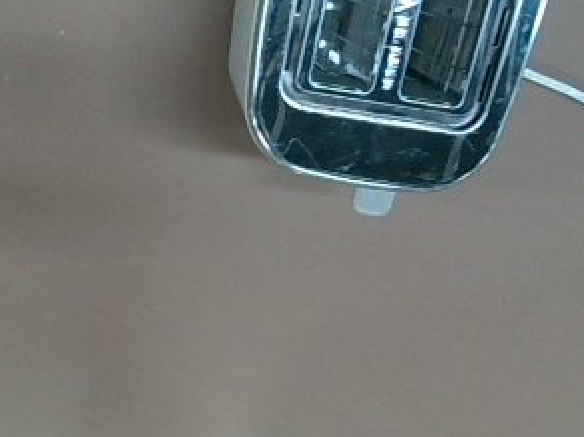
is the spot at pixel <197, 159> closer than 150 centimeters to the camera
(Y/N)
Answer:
Y
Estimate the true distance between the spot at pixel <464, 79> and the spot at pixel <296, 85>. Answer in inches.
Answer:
~4.0 inches
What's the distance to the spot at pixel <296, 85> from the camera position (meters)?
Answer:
About 0.437 meters.
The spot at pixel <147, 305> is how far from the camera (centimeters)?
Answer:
I'd say 66.6 centimeters.
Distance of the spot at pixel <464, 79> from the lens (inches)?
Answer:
About 18.3 inches.
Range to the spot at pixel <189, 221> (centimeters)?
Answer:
I'd estimate 64.5 centimeters.
